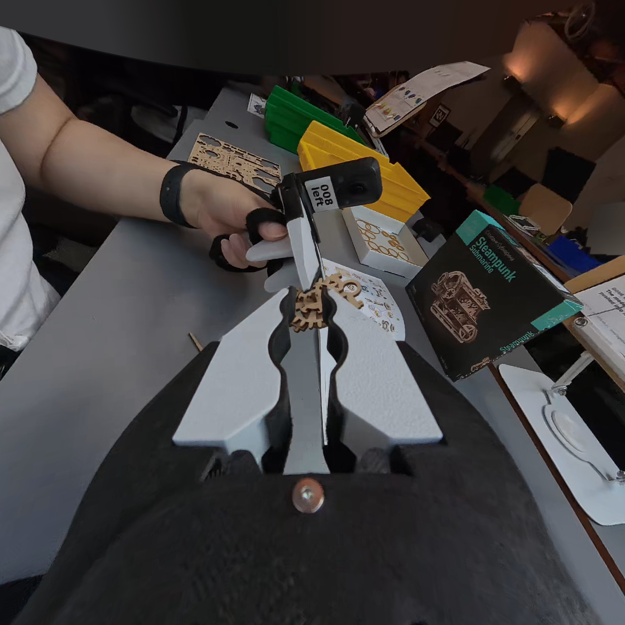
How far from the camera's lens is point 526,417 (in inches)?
15.93

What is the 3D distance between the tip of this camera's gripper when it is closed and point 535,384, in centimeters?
53.9

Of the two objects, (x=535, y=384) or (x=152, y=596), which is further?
(x=535, y=384)

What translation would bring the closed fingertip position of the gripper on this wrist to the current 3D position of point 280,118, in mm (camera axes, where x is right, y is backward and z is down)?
(-83, -549, -506)

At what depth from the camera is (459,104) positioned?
472.6 cm

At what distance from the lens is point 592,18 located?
12.744 ft

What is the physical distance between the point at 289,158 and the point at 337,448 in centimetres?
73.1

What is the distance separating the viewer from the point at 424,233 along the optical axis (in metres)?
0.73

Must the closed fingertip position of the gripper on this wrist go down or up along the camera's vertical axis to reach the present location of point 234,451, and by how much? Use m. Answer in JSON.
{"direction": "down", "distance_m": 0.046}

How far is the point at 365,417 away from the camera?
2.70 inches

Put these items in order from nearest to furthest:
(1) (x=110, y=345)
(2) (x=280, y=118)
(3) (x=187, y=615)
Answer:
1. (3) (x=187, y=615)
2. (1) (x=110, y=345)
3. (2) (x=280, y=118)

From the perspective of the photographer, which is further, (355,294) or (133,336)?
(133,336)

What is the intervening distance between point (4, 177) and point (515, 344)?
1.718ft

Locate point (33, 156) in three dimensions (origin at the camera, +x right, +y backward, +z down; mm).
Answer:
(-302, -283, -169)

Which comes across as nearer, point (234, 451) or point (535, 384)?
point (234, 451)

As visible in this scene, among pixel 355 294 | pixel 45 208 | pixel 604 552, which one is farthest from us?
pixel 45 208

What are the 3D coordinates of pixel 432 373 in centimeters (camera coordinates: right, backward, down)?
(3.7, -8.2, 1.9)

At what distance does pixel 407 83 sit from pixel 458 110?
4972 mm

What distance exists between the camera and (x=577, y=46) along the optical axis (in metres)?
4.08

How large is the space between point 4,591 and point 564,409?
0.68m

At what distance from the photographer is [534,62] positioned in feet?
14.33

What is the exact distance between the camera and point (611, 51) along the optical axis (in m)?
3.91

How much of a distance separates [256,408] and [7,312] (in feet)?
0.96

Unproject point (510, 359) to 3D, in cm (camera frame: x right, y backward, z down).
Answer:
(38.2, -50.7, 9.0)

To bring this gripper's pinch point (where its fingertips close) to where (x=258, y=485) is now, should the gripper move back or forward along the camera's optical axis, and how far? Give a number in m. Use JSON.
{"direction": "back", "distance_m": 0.102}

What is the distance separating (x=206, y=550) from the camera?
0.142 feet

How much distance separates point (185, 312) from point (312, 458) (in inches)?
7.42
